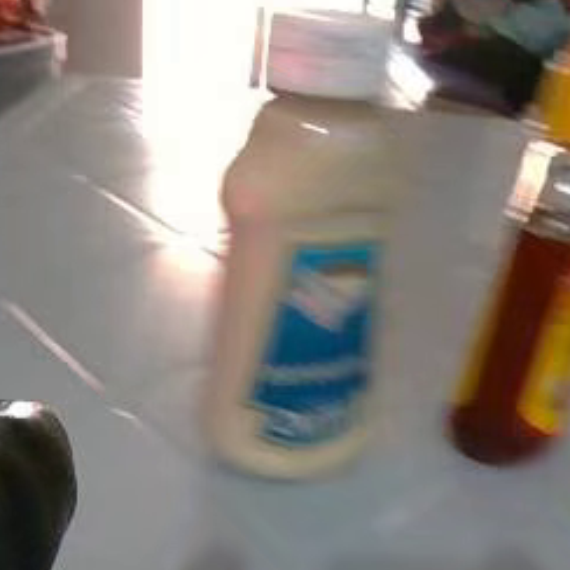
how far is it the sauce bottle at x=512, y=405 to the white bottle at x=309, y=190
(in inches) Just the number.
4.1
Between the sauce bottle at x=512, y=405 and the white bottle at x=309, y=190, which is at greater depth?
sauce bottle
